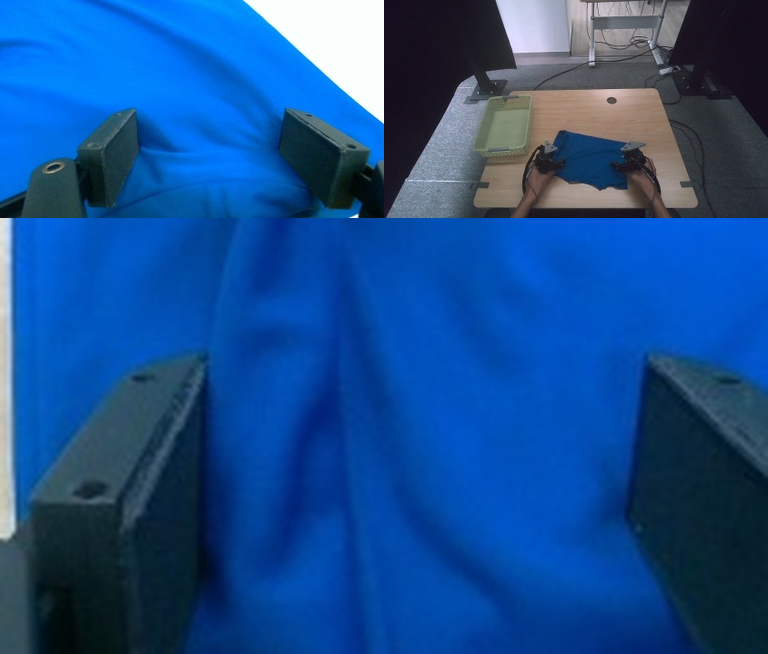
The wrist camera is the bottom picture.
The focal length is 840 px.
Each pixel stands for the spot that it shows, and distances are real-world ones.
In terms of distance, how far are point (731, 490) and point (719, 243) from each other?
0.062 m

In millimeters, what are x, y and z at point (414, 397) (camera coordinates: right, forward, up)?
(4, 104, 5)

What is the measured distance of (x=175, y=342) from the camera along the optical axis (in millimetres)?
105

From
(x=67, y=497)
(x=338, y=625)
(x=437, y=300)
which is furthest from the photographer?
(x=437, y=300)

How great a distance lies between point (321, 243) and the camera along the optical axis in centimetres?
11.1

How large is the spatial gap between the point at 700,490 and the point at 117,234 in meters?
0.082

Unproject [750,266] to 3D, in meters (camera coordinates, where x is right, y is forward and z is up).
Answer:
(0.055, 0.125, 0.026)

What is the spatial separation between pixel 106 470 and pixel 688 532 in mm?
57

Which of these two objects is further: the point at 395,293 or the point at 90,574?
the point at 395,293

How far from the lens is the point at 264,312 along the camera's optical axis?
0.102 m

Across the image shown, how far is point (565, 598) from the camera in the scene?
0.092 meters

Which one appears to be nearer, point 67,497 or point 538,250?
point 67,497

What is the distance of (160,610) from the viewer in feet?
0.246

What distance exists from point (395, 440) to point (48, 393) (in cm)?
4.4

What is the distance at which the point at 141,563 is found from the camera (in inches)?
2.74

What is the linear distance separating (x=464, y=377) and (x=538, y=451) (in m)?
0.013

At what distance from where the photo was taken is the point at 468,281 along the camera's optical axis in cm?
11.6

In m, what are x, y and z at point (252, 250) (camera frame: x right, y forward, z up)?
(-0.017, 0.105, 0.024)

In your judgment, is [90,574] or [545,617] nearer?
[90,574]

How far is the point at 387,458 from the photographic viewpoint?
0.100 m

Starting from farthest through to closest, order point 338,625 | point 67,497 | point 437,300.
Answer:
point 437,300, point 338,625, point 67,497

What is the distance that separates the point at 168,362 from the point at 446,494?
0.115 ft

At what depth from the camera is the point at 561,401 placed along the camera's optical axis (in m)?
0.107
